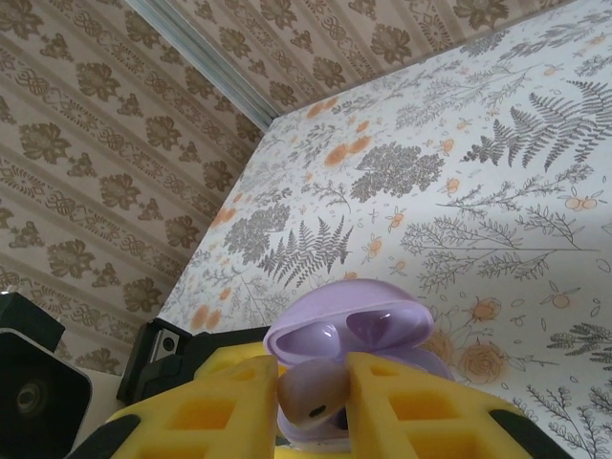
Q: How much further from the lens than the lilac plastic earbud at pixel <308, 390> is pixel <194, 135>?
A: 683 millimetres
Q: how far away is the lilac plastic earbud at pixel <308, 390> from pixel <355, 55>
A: 634 millimetres
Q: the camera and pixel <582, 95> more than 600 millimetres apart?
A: No
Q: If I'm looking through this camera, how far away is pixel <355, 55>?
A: 621 millimetres
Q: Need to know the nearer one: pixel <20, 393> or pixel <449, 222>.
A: Pixel <20, 393>
